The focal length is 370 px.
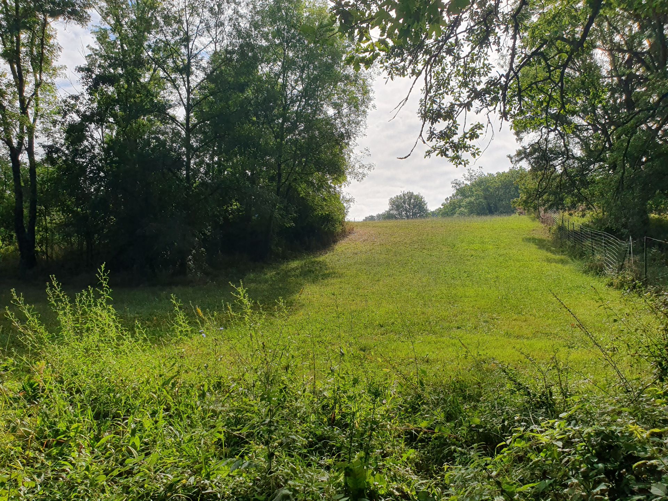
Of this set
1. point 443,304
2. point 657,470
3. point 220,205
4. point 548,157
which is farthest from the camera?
point 220,205

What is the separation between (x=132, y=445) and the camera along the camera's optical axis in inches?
114

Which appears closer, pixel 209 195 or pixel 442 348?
pixel 442 348

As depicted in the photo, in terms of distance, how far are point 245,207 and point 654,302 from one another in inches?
672

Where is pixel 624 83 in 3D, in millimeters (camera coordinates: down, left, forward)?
(-6522, -11327, 14289)

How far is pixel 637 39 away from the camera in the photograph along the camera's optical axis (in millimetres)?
14797

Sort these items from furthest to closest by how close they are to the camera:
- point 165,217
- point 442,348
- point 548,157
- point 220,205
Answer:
point 220,205, point 165,217, point 442,348, point 548,157

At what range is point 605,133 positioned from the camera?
693cm

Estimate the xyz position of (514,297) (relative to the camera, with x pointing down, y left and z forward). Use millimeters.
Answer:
(1528, -5856, 11867)

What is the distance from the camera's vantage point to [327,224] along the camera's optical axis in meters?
26.8

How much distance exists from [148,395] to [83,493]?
1280 millimetres

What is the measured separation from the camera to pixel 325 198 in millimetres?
25031

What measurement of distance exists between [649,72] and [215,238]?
2091cm

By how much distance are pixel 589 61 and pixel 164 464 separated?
1982 cm

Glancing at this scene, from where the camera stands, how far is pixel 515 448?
2.63 meters

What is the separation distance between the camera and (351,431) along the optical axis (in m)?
3.01

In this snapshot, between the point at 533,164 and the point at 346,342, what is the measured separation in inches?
221

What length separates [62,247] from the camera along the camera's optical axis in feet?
59.2

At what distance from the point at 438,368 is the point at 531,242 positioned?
70.7ft

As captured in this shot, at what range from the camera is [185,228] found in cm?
1675

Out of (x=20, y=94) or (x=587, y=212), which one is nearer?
(x=20, y=94)

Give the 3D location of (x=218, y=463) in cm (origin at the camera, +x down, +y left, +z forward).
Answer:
(147, 79, 252)
